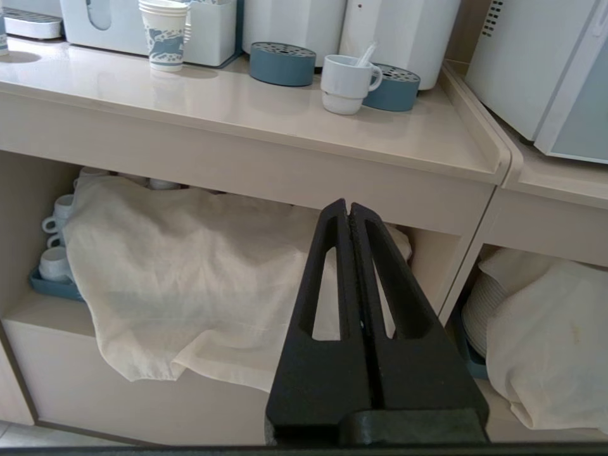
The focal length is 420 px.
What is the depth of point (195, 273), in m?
0.82
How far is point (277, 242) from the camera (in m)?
0.82
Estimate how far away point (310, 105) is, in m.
0.65
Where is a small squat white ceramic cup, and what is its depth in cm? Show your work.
Position in the image: (54, 265)
Edges: (48, 248), (58, 282)
Size in the image = √((58 − 48)² + (282 − 248)²) = 35 px
True size ≈ 7.5 cm
Distance from the camera = focal length × true size ÷ size in the image = 420 × 7.5 ÷ 35 = 90.0 cm
